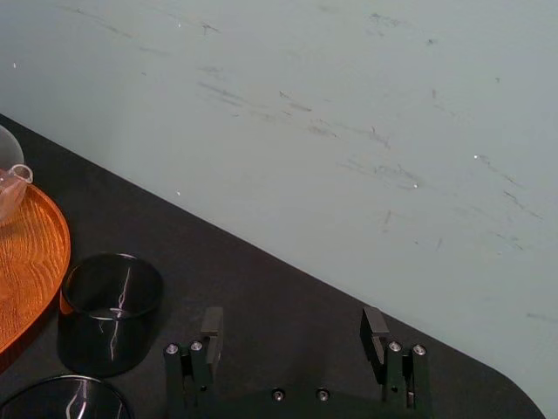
camera depth of the surface at [100, 195] (millimetres): 420
the tray at [26, 263] observed depth (millimetres): 292
more remote of the surface at [78, 211] and the surface at [82, 92]: surface at [82, 92]
deeper object, the surface at [93, 113] vs the surface at [418, 59]: surface at [93, 113]
